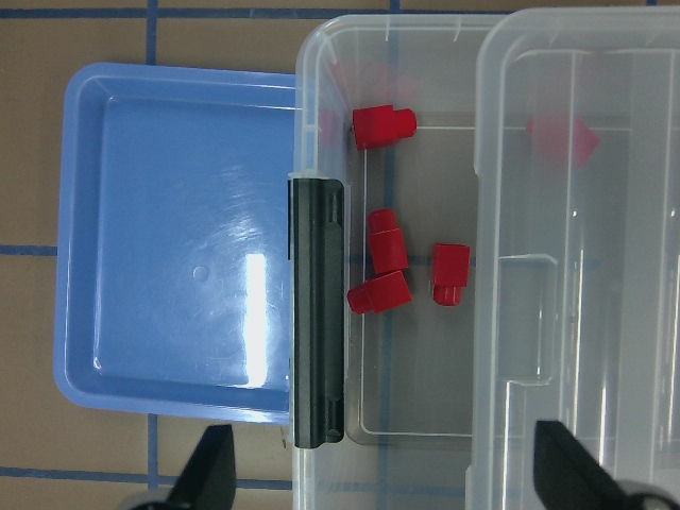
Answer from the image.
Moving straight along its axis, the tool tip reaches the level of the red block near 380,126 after 12 in.
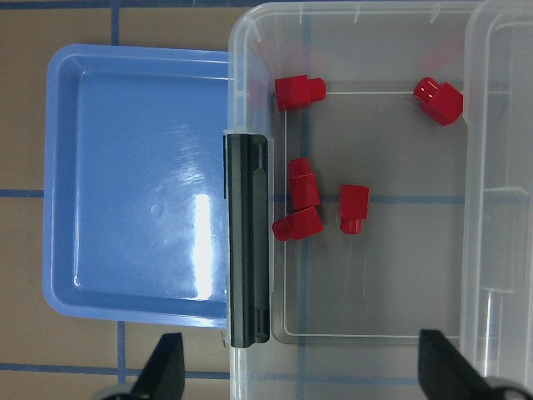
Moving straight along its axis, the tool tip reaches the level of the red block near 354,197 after 12 in.
